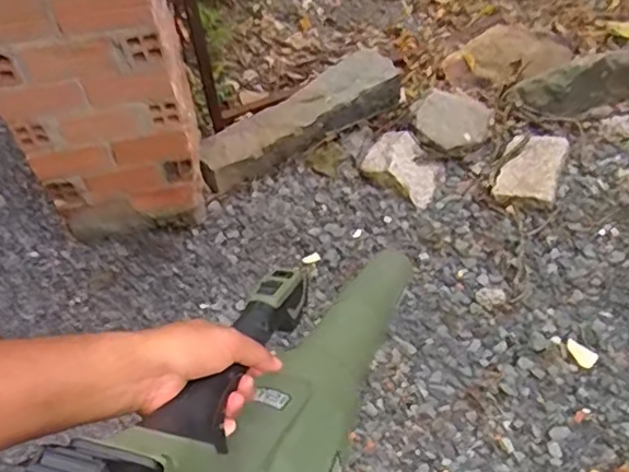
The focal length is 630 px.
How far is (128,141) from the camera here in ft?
4.63

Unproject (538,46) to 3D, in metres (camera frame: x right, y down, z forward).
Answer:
(0.763, -0.646, 2.209)

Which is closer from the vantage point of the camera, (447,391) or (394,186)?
(447,391)

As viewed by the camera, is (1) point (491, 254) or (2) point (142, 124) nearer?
(2) point (142, 124)

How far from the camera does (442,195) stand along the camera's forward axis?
1764mm

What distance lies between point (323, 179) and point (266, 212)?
0.654 ft

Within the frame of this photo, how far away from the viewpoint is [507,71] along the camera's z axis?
2168 mm

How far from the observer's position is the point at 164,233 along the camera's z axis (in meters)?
1.68

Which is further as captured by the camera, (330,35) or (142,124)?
(330,35)

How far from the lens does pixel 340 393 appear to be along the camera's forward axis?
2.268 ft

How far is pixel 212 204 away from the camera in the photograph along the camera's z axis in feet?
5.72

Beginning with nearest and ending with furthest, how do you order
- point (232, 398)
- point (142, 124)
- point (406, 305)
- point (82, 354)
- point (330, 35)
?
point (82, 354)
point (232, 398)
point (142, 124)
point (406, 305)
point (330, 35)

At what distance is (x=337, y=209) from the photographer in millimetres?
1769

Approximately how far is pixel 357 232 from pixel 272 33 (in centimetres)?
110.2

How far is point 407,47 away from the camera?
2336 millimetres

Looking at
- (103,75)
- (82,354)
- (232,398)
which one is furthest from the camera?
(103,75)

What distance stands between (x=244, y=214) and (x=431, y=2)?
1.32 meters

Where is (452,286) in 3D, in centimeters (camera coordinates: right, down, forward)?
(34.1, 12.6, 157.8)

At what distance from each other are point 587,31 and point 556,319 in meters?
1.38

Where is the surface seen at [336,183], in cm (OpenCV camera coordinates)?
(6.2, -15.2, 182.0)

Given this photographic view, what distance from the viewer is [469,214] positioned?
1709mm

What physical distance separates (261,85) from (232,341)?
6.125ft

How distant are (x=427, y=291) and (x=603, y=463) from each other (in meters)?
0.53
